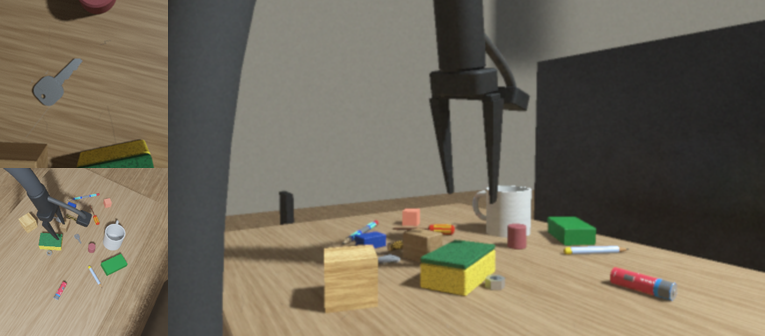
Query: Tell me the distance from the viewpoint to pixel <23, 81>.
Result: about 8.2 inches
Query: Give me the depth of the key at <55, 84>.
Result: about 8.0 inches
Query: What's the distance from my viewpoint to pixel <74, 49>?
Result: about 7.9 inches
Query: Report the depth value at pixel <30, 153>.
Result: about 7.6 inches
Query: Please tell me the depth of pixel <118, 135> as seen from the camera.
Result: about 8.1 inches
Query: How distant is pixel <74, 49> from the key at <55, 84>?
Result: about 1.2 inches
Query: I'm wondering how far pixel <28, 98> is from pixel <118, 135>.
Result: about 3.2 inches
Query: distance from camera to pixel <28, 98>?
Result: about 8.2 inches
